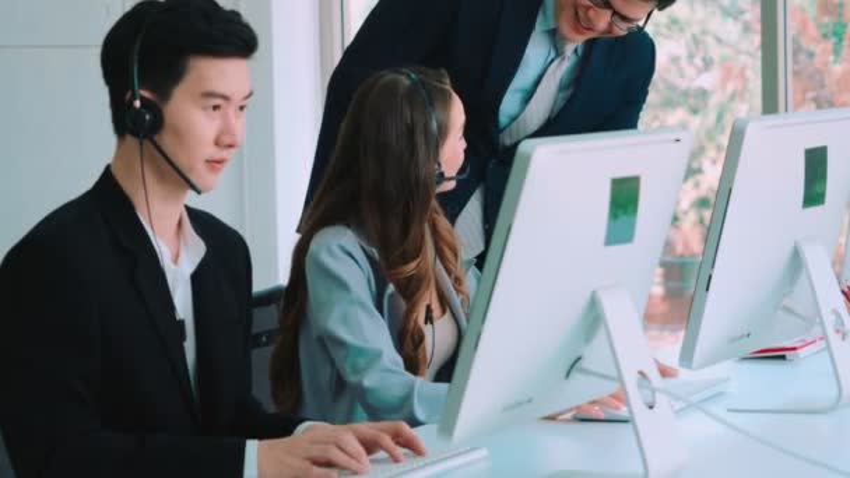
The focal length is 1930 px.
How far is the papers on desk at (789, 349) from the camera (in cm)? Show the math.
Endpoints: (745, 358), (824, 340)
True size ≈ 16.4 cm
Size in the image = √((824 - 745)² + (358 - 340)²) = 81 px
Depth = focal length × true size / size in the image = 1930 × 16.4 / 81 = 390.8 cm
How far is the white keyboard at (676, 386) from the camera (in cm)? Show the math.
Endpoints: (570, 417), (729, 382)
True size ≈ 29.4 cm
Size in the image = √((729 - 570)² + (417 - 382)²) = 163 px
Depth = focal length × true size / size in the image = 1930 × 29.4 / 163 = 348.1 cm
